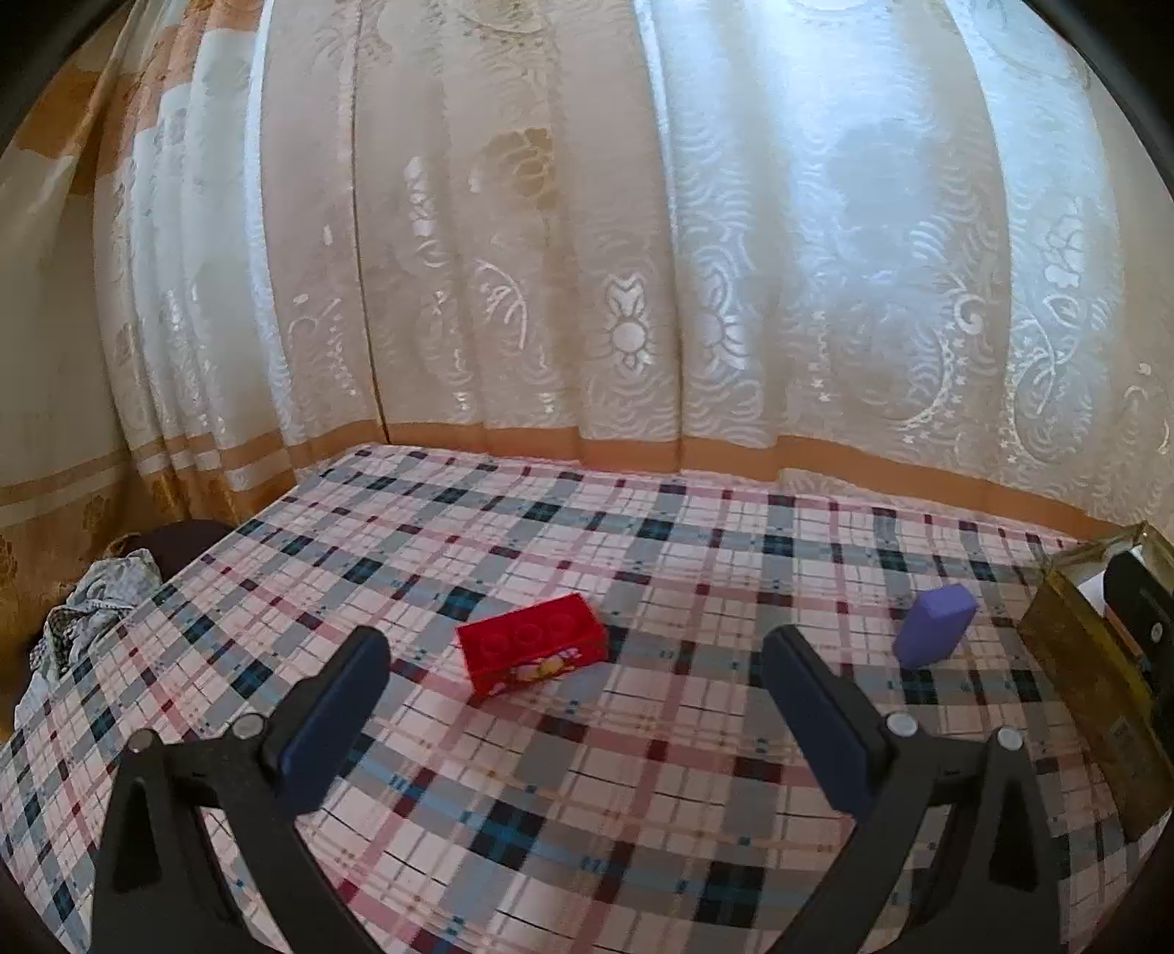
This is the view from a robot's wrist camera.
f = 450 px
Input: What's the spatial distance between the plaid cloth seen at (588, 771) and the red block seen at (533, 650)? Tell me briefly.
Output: It comes to 2.3 in.
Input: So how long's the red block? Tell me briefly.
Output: around 2.6 in
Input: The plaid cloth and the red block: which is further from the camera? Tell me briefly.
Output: That's the red block.
